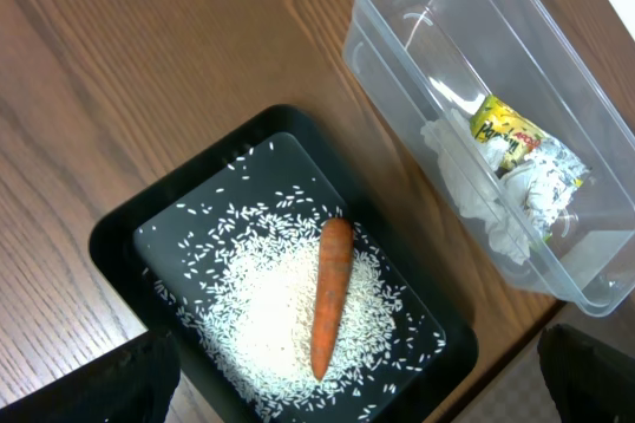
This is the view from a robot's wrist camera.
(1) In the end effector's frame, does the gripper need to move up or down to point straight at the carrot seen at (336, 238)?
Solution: down
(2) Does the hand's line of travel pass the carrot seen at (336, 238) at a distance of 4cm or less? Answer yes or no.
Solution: no
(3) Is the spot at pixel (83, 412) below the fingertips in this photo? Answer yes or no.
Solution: yes
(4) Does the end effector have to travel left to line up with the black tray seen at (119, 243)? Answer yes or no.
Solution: yes
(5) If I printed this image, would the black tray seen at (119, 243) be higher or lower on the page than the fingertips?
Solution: higher
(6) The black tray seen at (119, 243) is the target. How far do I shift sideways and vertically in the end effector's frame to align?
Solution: left by 18.4cm, then down by 8.1cm
